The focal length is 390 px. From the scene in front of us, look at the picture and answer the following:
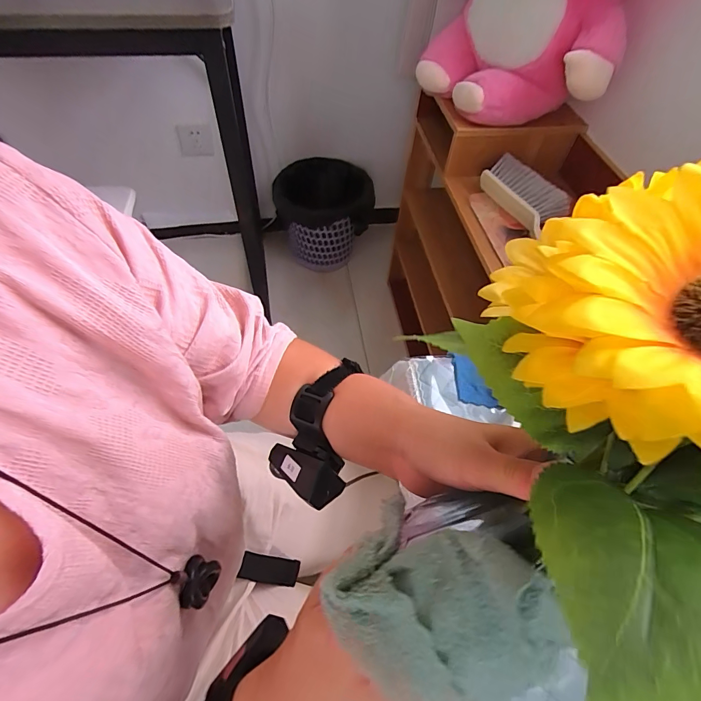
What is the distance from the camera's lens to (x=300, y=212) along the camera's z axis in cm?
111.2

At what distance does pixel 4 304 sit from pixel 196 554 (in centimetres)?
23.0

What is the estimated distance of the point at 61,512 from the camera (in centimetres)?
19.5

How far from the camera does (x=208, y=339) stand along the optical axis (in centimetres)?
28.7

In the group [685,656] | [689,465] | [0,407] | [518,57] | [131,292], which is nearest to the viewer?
[685,656]

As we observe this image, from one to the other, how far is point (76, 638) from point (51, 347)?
149 mm

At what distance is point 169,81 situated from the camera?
1016 millimetres

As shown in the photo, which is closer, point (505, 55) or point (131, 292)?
point (131, 292)

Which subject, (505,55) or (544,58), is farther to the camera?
(505,55)

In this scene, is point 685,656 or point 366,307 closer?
point 685,656

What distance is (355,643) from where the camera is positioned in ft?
0.608

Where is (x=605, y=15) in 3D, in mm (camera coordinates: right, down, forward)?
(348, -455, 536)

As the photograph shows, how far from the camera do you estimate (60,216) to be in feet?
0.649

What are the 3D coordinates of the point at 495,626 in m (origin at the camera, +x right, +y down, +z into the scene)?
(0.066, 0.125, 0.178)

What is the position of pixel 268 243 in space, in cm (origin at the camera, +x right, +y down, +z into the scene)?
(-30.2, -39.2, 144.7)

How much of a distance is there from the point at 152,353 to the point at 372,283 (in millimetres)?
1407

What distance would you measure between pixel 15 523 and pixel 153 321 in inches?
4.56

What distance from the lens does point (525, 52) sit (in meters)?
0.681

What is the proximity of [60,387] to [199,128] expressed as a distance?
1134 millimetres

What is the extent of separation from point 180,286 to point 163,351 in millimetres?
59

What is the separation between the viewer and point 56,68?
1.021m

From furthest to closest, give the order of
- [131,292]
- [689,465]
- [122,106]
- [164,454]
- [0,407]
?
[122,106] → [164,454] → [131,292] → [0,407] → [689,465]

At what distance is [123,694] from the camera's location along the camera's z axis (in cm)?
21.3
